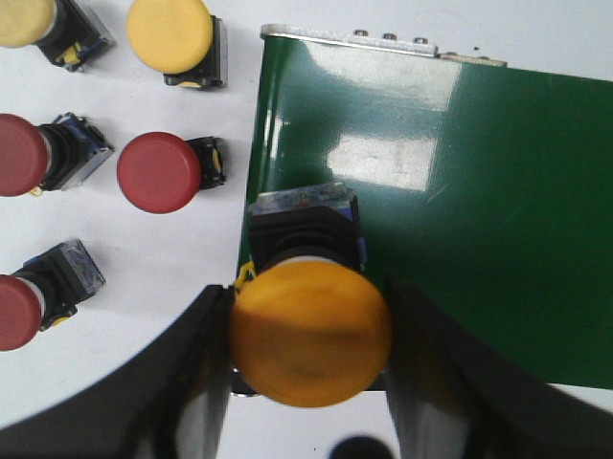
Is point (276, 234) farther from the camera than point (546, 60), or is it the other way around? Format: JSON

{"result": "point (546, 60)"}

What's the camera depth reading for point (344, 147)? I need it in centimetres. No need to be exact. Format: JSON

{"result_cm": 22}

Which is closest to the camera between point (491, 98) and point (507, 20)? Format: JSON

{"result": "point (491, 98)"}

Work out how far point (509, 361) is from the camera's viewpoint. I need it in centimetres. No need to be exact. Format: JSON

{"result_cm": 8}

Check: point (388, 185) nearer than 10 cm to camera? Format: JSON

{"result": false}

